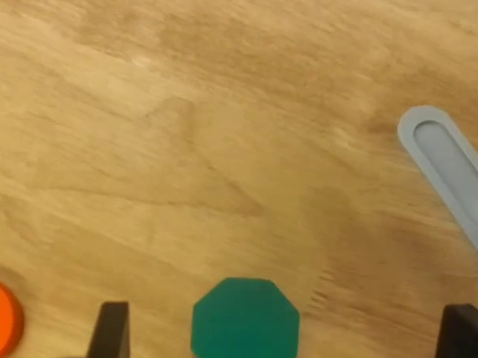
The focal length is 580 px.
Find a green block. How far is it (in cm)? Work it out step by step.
Pixel: (246, 319)
Endpoints: (192, 328), (297, 336)
Size in pixels = sqrt((297 - 192)^2 + (336 - 328)^2) = 105 px
Real size ≈ 3.6 cm
Distance = focal length * real size / size in pixels = 580 * 3.6 / 105 = 19.9 cm
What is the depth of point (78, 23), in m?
0.27
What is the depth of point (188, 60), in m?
0.26
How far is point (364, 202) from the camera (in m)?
0.25
